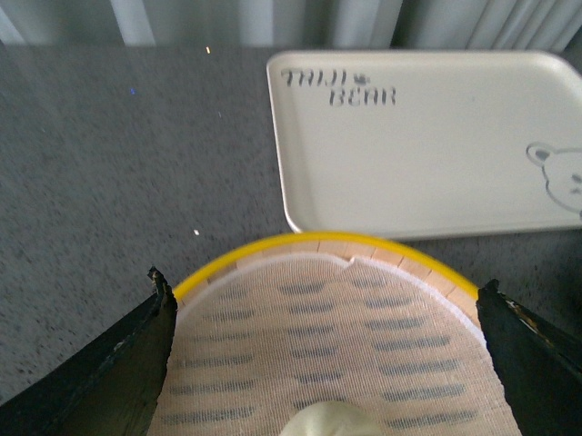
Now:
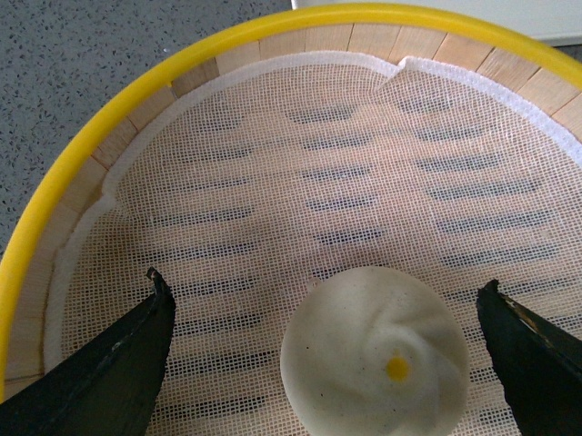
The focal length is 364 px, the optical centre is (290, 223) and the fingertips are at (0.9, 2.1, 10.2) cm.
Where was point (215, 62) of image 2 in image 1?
[235, 263]
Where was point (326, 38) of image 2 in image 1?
[304, 247]
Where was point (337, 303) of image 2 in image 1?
[306, 427]
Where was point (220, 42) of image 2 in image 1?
[239, 253]
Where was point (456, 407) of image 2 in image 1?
out of view
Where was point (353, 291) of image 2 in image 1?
[317, 418]
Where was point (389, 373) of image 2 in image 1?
out of view
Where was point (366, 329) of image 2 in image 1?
out of view
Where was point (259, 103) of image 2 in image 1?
[261, 282]
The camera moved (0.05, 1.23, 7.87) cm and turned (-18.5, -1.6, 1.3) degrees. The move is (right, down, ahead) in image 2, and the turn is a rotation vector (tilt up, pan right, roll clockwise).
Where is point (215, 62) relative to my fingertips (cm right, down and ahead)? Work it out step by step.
In image 1: (235, 263)
Lens distortion: small
Corrected for the turn = (235, 263) rotated by (18.5, 1.6, -1.3) degrees = (244, 145)
Parallax in y = 145 - 62 = 83 px
Pixels from centre = 145 - 223 = -78 px
Depth = (focal length · move down - pixels from centre · move ahead) / parallax = (364 · 1.23 - (-78) · 7.87) / 83 = (447.72 - (-613.86)) / 83 = 1061.58 / 83 = 12.8 cm
Right of the camera = (x - centre x) · depth / focal length = (215 - 290) · 12.8 / 364 = -2.6 cm
Down from the camera = (y - centre y) · depth / focal length = (62 - 223) · 12.8 / 364 = -5.7 cm
Offset = (right, down, depth) - fingertips = (-2.6, -5.7, 12.8) - (0.9, 2.1, 10.2) = (-3.5, -7.8, 2.6) cm
Between the fingers? no
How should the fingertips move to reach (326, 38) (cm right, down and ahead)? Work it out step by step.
In image 1: (304, 247)
Lens distortion: small
Corrected for the turn = (304, 247) rotated by (18.5, 1.6, -1.3) degrees = (314, 127)
Parallax in y = 127 - 38 = 89 px
Pixels from centre = 127 - 223 = -96 px
Depth = (focal length · move down - pixels from centre · move ahead) / parallax = (364 · 1.23 - (-96) · 7.87) / 89 = (447.72 - (-755.52)) / 89 = 1203.24 / 89 = 13.5 cm
Right of the camera = (x - centre x) · depth / focal length = (326 - 290) · 13.5 / 364 = 1.3 cm
Down from the camera = (y - centre y) · depth / focal length = (38 - 223) · 13.5 / 364 = -6.9 cm
Offset = (right, down, depth) - fingertips = (1.3, -6.9, 13.5) - (0.9, 2.1, 10.2) = (0.4, -9.0, 3.3) cm
Between the fingers? no
